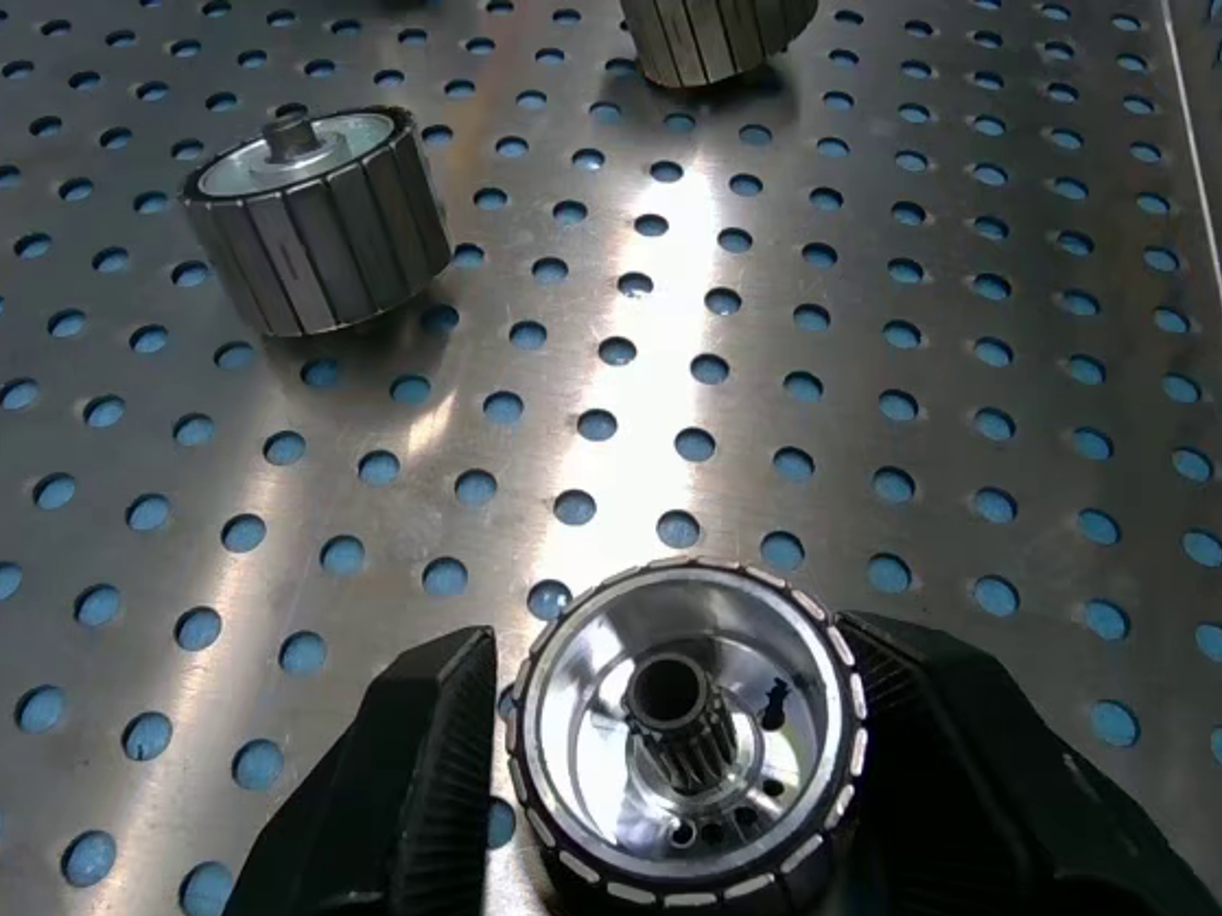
### What does the metal roller @ (315, 217) measure across?
(A) 1.9 cm
(B) 1.0 cm
(C) 6.7 cm
(D) 3.6 cm
(D) 3.6 cm

